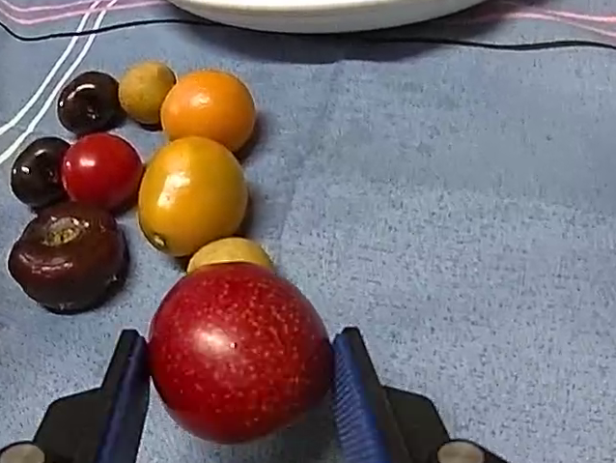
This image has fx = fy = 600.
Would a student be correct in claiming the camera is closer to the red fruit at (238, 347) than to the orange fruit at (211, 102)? Yes
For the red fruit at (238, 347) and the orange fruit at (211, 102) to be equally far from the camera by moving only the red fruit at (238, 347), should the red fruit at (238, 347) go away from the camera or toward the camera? Away from the camera
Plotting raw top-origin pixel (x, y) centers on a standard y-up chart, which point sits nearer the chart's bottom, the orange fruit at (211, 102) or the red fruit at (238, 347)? The orange fruit
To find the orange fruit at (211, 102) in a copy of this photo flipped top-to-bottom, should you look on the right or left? Left
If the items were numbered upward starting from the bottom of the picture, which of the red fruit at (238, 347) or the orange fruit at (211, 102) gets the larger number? The orange fruit
